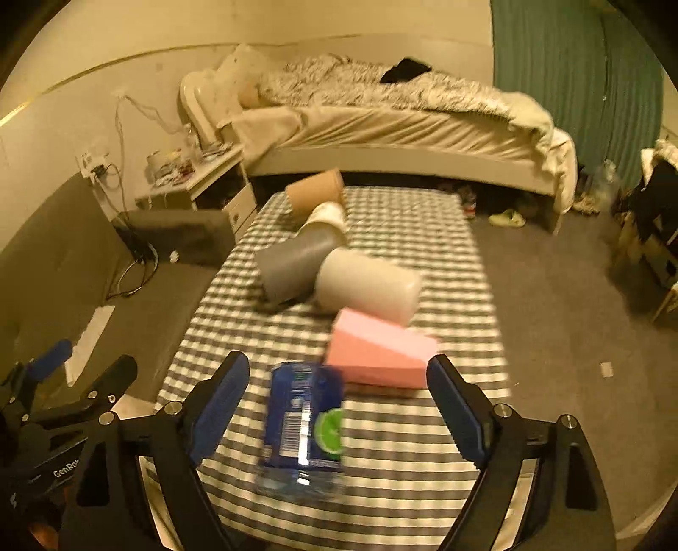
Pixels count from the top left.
Query: Let me check the distance from the pink cup seen at (381,354) to the blue-labelled plastic bottle seen at (307,428). Answer in inches.
Result: 3.4 in
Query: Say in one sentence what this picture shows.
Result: A robot gripper reaches over a checkered cloth holding a bottle and several cup-like objects, with a bed in the background.
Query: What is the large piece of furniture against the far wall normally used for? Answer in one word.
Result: Sleeping
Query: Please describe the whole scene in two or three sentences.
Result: In a bedroom, a black-and-white checkered cloth covers a surface with a blue-labelled bottle, a pink angular object and several cylindrical objects lying on it. Two dark gripper fingers are visible in the foreground. Behind the cloth are an unmade bed, a small cluttered nightstand and green curtains.
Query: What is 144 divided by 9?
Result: 144 divided by 9 is 16.
Query: How far off is the spot at pixel (347,347) from whoever took this picture, in inches?
Result: 8.5 in
Query: How far back from the lens is the blue-labelled plastic bottle seen at (307,428), in inches?
Result: 6.5 in
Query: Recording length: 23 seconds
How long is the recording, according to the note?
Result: The recording is 23 seconds long.
Query: Guess how far the pink cup seen at (381,354) is from the lens. Answer in inches.
Result: 8.4 in
